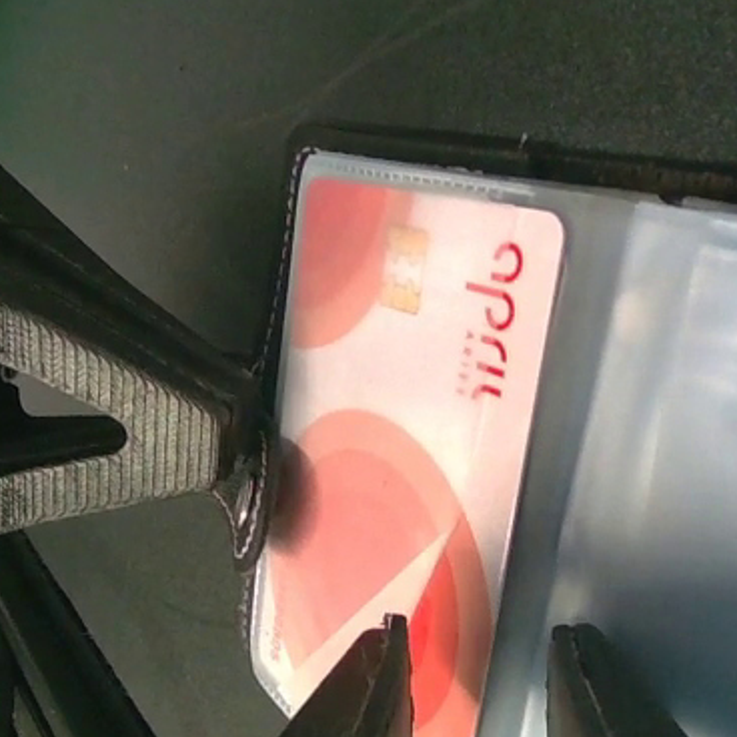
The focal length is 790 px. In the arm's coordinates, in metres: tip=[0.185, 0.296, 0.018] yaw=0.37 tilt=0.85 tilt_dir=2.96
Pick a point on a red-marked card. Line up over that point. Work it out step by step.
Red-marked card: pixel (419, 291)
Going straight down, the gripper lands at: (502, 659)
Gap right in the image ≈ -0.013 m
Gap up in the image ≈ 0.047 m
Image right, in the arm's axes = (cos(yaw), sin(yaw)) = (cos(0.37), sin(0.37)) = (0.932, 0.362)
Image up, in the arm's axes = (-sin(yaw), cos(yaw)) = (-0.362, 0.932)
Move = gap right · image right + gap up · image up = -0.013 · (0.932, 0.362) + 0.047 · (-0.362, 0.932) = (-0.029, 0.039) m
New position = tip + move = (0.185, 0.296) + (-0.029, 0.039) = (0.156, 0.335) m
Length of the move = √((-0.029)² + 0.039²) = 0.049 m
Lined up already (within 0.02 m)? 0.049 ≥ 0.02, so no
